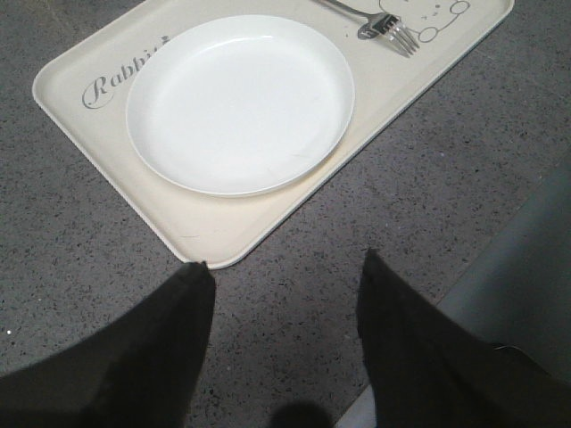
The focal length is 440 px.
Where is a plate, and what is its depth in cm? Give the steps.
Position in the image: (241, 104)
Edges: (127, 105), (352, 105)
Apparent size = 352 − 127 = 225 px
Physical size ≈ 18.2 cm
Distance from the camera = focal length × physical size ÷ apparent size = 440 × 18.2 ÷ 225 = 35.6 cm
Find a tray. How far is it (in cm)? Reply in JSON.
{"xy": [82, 88], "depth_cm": 39.8}
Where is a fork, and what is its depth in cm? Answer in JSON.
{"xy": [384, 24], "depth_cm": 40.2}
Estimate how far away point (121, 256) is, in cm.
31.6
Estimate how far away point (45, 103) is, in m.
0.384
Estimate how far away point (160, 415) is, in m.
0.086
